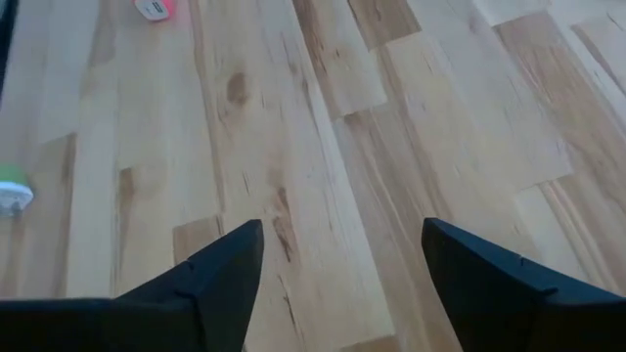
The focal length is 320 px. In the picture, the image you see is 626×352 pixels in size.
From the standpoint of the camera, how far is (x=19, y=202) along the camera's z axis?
25.9 centimetres

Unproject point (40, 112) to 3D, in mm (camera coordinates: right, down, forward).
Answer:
(-271, -61, 305)

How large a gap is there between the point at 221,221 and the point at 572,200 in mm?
219

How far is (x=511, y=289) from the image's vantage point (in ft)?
0.215

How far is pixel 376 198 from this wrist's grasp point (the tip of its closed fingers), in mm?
100

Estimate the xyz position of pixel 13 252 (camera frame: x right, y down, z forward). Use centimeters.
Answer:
(-24.8, 6.2, 25.4)

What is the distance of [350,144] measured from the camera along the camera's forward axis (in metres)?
0.223

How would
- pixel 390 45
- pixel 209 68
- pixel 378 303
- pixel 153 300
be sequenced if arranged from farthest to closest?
pixel 209 68
pixel 390 45
pixel 378 303
pixel 153 300

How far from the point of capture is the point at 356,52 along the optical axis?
0.249m

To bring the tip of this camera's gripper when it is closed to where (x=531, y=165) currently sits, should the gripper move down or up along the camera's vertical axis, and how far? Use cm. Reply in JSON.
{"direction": "up", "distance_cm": 2.5}

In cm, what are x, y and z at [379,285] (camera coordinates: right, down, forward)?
(3.5, 6.4, 18.7)

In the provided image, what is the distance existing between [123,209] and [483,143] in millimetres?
266

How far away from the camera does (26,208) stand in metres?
0.267

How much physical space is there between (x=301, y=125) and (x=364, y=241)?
0.315ft

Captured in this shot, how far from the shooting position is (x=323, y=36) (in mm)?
261

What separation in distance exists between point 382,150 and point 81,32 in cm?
34.7

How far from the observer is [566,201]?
18.0cm

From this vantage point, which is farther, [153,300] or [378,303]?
[378,303]

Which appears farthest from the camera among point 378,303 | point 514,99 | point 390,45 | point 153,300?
point 390,45

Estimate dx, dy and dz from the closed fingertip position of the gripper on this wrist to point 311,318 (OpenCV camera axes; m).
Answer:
(-0.015, 0.066, 0.080)

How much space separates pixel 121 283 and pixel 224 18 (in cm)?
24.1

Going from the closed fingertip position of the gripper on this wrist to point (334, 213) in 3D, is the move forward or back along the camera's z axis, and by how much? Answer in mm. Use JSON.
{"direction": "forward", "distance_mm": 99}

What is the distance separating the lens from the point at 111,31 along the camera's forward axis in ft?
1.066

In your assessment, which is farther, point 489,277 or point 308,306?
point 308,306

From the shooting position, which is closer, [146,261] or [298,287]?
[298,287]

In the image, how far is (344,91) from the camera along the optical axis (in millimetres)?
238

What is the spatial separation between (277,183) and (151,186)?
10.5 centimetres
